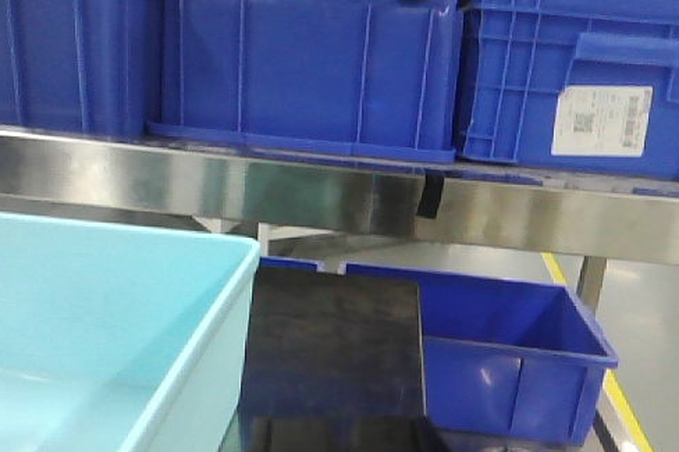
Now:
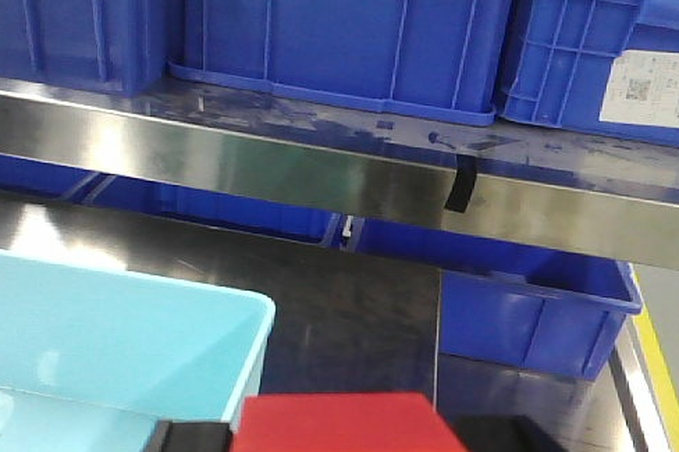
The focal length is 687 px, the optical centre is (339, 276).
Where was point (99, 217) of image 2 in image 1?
hidden
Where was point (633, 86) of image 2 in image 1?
[579, 120]
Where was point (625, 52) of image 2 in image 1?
[567, 88]
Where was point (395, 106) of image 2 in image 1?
[363, 149]
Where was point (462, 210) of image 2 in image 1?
[433, 216]
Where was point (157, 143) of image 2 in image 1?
[138, 172]
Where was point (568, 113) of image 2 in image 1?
[522, 148]
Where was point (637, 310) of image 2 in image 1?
[614, 365]
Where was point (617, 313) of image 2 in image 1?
[595, 369]
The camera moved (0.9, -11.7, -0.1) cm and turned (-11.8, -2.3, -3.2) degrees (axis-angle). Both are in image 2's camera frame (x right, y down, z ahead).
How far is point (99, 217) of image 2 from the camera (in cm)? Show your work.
Match in image 1: hidden, so can't triangulate
Depth ≈ 65.9 cm
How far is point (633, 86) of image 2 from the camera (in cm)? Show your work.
Match in image 1: (579, 120)
Lens distortion: small
Without the rotation = (579, 120) rotated by (11.8, 2.3, 3.2) degrees = (642, -26)
Parallax in y = -26 - 86 = -112 px
Pixels from centre = -26 - 276 = -302 px
Depth = (focal length * move down - pixels from centre * move ahead) / parallax = (687 * (-11.7) - (-302) * (-0.1)) / (-112) = (-8037.9 - 30.2) / (-112) = -8068.1 / (-112) = 72.0 cm
